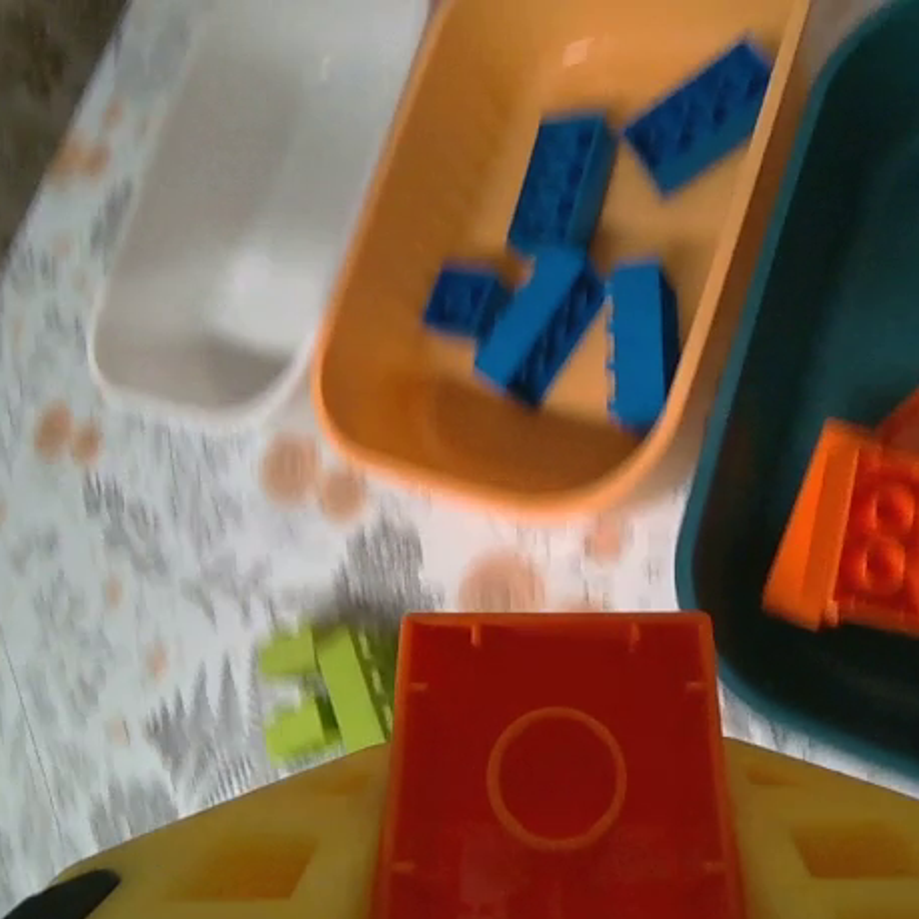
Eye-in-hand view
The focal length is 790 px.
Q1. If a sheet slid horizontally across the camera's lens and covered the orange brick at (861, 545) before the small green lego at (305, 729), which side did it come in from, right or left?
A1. right

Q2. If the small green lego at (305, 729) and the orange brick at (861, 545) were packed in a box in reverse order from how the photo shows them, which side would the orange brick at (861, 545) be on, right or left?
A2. left

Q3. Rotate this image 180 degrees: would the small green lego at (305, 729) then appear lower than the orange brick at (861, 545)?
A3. no

